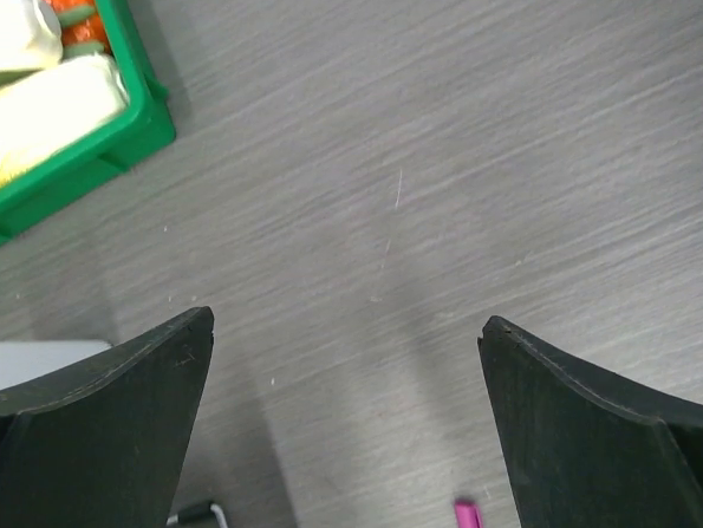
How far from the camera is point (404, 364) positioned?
0.312 metres

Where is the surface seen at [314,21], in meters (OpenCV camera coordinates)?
(-0.029, -0.193, 0.367)

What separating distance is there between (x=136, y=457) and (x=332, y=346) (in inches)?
9.09

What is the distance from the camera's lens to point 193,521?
33.0cm

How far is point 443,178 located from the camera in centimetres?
32.3

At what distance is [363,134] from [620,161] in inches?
6.87

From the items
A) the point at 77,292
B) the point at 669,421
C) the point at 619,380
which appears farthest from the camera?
the point at 77,292

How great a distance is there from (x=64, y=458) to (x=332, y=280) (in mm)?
262

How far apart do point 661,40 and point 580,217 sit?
0.129 metres

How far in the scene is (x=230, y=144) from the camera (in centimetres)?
36.9

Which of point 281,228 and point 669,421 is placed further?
point 281,228

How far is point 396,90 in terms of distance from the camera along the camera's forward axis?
1.122 feet

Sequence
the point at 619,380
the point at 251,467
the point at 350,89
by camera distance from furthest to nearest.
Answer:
1. the point at 350,89
2. the point at 251,467
3. the point at 619,380

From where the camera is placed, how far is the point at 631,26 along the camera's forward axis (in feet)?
1.008

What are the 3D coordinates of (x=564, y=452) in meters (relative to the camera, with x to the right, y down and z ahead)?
(0.042, 0.037, 0.090)

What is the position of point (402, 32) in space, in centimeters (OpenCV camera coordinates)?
(3.8, -17.5, 34.8)

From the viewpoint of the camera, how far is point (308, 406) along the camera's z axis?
32.3cm

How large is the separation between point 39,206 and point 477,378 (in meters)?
0.368

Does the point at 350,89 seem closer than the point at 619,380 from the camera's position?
No

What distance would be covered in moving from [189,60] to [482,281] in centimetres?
30.2

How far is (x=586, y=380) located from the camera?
0.089 metres

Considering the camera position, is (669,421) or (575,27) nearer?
(669,421)

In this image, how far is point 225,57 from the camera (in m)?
0.382
